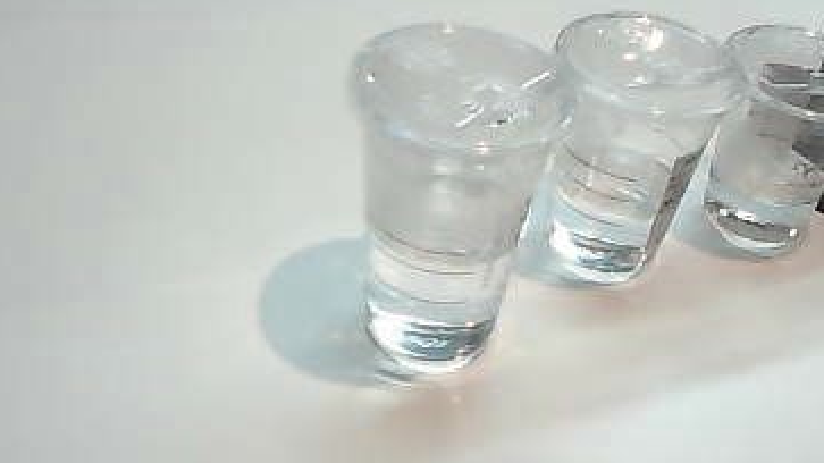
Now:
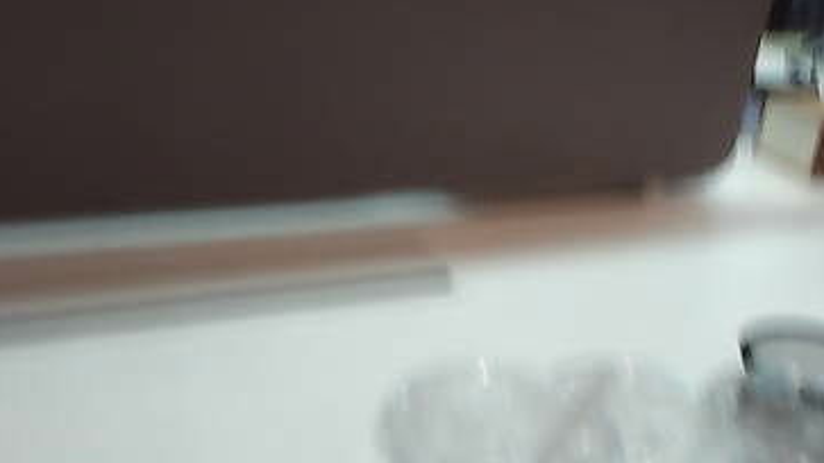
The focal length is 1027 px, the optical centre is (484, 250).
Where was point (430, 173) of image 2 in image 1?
out of view
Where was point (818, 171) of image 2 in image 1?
out of view
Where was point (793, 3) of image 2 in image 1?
out of view
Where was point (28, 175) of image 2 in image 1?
out of view
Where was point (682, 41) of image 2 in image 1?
out of view
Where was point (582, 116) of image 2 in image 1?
out of view
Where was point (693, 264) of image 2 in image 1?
out of view
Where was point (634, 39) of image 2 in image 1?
out of view
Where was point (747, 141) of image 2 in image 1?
out of view
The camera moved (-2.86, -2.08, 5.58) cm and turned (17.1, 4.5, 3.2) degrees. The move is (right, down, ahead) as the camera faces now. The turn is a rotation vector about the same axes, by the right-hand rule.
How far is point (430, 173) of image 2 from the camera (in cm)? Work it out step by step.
Match in image 1: out of view, so can't triangulate
Depth by eye ≈ 96.5 cm
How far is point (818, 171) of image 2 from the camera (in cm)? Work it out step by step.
Match in image 1: out of view, so can't triangulate
Depth by eye ≈ 125.4 cm
